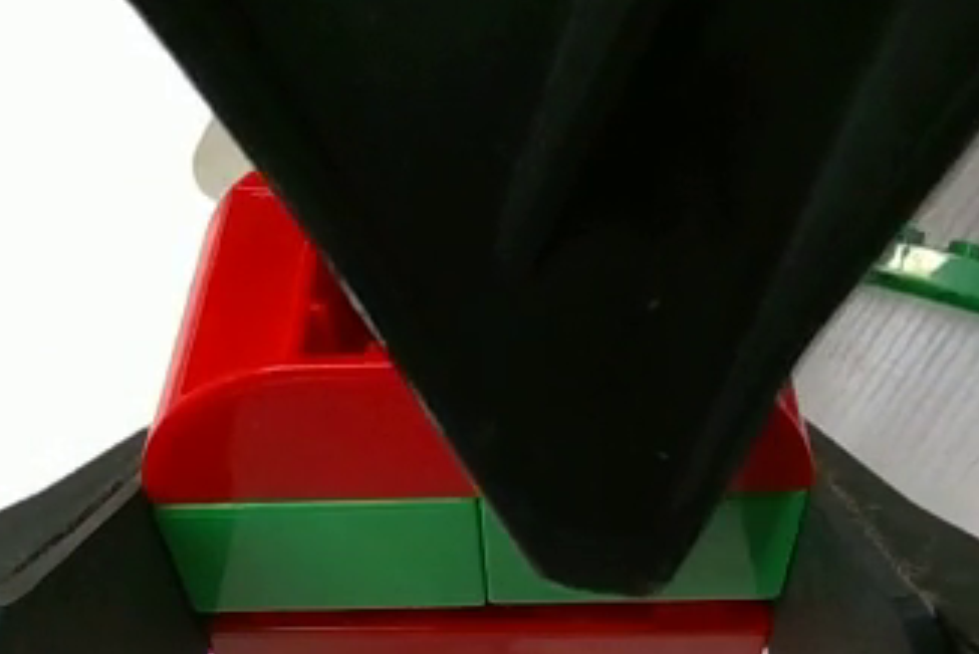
[request] How far does the green brick at (408, 550) extend at its longest in centimetres? Round it. Format: JSON
[reply] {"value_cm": 3}
[request] Give me the range from the camera to the green brick at (408, 550). Measure in centimetres. Round it. Format: JSON
[reply] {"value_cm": 11}
